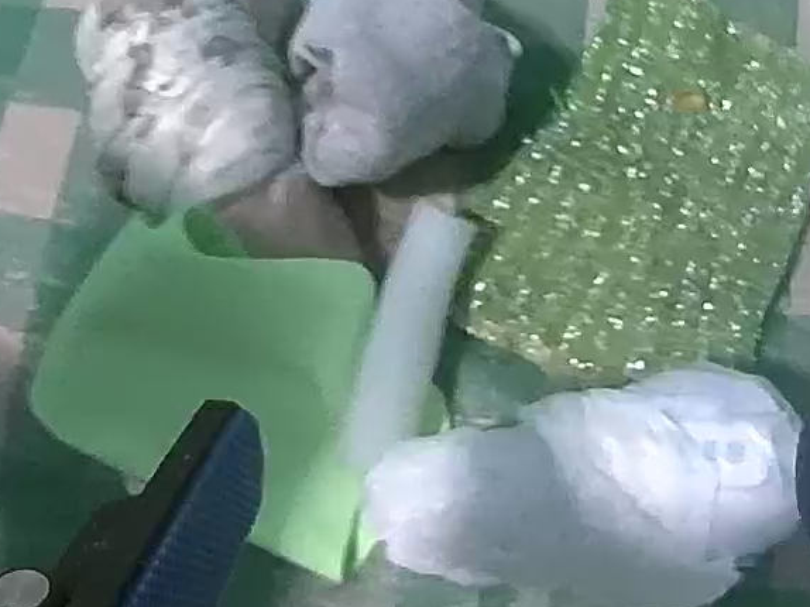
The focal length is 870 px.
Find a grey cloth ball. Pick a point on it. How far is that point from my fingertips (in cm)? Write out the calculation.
Where the fingertips would meet: at (536, 435), depth: about 12.9 cm
Grey cloth ball: at (398, 86), depth: about 18.8 cm
Forward = object depth - fingertip depth = 18.8 - 12.9 = 5.9 cm
Right of the fingertips: about -3.0 cm
Down from the fingertips: about -6.0 cm
Total distance = sqrt(forward^2 + right^2 + down^2) = sqrt(5.9^2 + (-3.0)^2 + (-6.0)^2) = 8.9 cm
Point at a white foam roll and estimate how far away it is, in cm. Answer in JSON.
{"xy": [412, 326], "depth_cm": 20.5}
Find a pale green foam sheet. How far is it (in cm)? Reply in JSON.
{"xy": [222, 355], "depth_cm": 19.1}
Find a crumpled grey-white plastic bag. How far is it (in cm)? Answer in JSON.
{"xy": [179, 93], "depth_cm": 19.8}
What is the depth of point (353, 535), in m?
0.201
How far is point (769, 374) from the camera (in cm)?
21.1
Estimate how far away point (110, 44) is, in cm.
20.2
